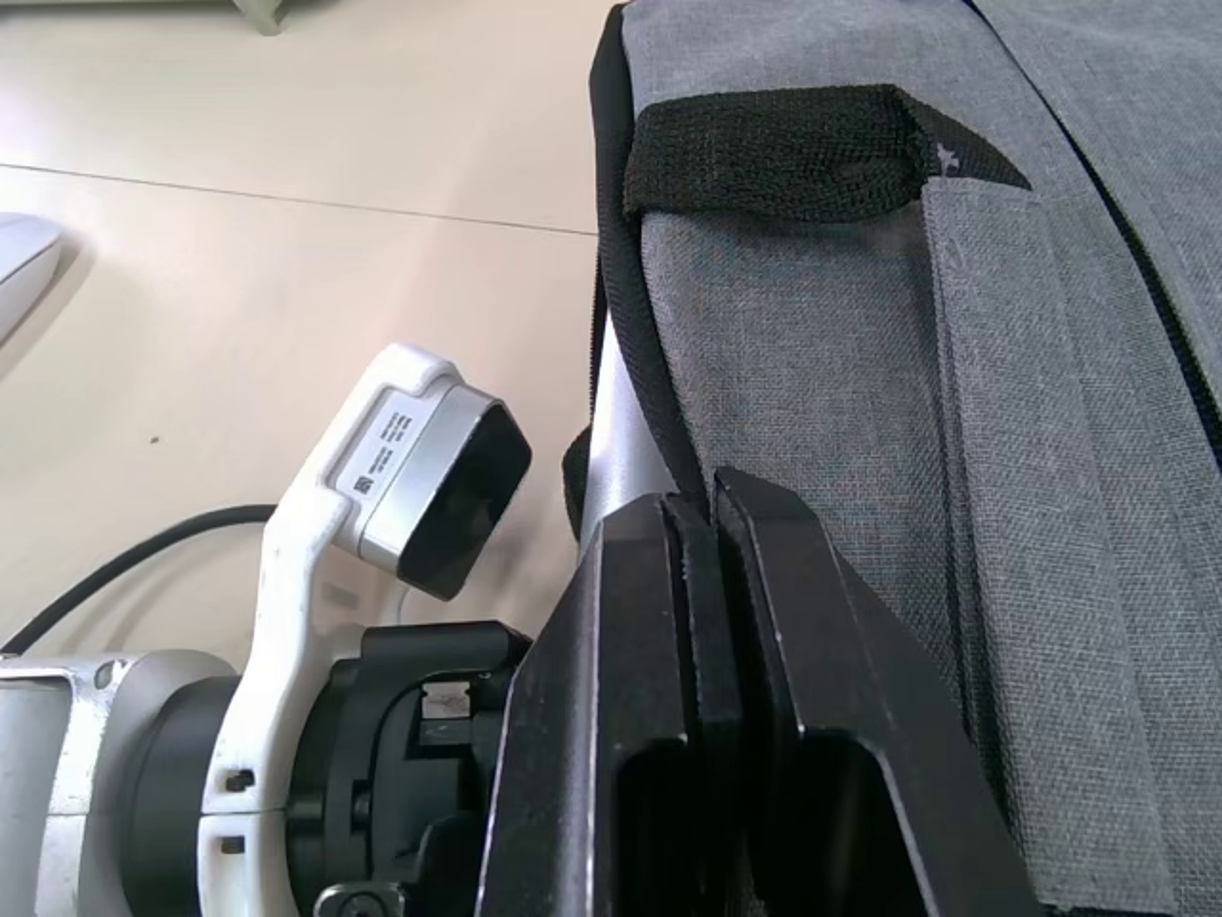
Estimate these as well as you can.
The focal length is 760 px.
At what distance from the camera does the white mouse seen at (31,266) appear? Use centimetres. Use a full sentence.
The white mouse seen at (31,266) has a depth from the camera of 30.1 cm.

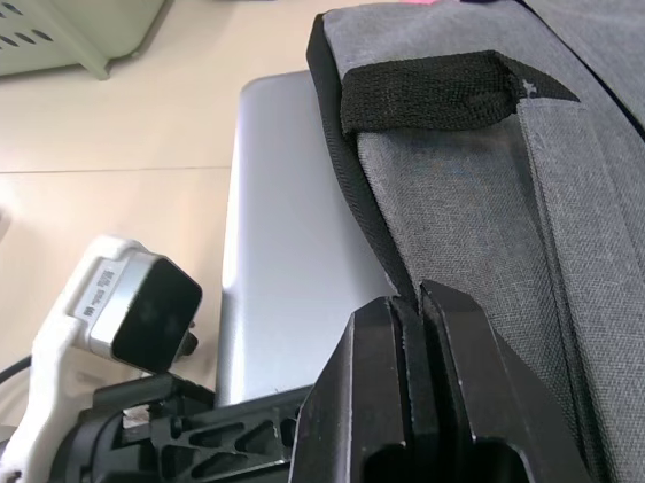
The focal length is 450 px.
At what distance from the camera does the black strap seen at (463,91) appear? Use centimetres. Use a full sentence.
The black strap seen at (463,91) has a depth from the camera of 13.0 cm.

